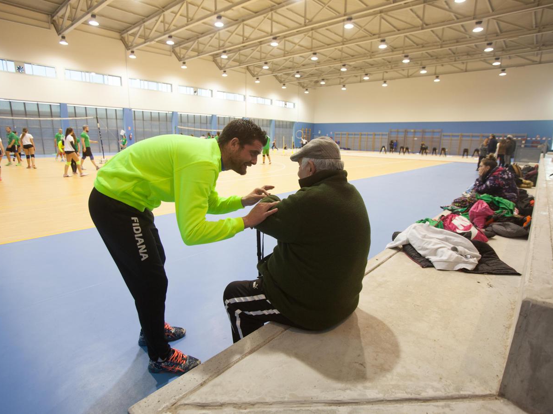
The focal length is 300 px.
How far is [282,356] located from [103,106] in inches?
1021

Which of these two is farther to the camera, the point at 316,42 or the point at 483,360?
the point at 316,42

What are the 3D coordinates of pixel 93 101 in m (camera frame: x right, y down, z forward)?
(-13.34, -7.70, 21.79)

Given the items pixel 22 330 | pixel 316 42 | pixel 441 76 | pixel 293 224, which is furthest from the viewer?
pixel 441 76

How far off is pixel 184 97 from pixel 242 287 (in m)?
28.1

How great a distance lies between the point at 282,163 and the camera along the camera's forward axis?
1838 centimetres

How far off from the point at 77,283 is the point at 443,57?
106ft

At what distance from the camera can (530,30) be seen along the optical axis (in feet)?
59.5

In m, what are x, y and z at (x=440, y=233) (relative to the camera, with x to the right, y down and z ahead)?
(1.97, 0.32, 3.60)

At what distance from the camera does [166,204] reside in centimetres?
747

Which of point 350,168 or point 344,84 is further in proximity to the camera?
point 344,84

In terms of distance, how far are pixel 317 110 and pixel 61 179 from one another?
118 ft

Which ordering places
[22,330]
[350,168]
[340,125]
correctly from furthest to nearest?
[340,125]
[350,168]
[22,330]

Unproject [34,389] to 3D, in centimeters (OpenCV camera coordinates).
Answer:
(-161, 122, 199)

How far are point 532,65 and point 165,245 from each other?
1369 inches

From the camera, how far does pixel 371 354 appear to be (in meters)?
1.72

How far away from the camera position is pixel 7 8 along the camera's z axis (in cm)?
1738

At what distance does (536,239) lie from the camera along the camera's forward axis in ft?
6.29

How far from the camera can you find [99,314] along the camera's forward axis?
282 centimetres

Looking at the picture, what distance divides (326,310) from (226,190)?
725 cm

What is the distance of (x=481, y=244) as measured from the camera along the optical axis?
11.3 feet

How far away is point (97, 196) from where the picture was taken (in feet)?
6.44
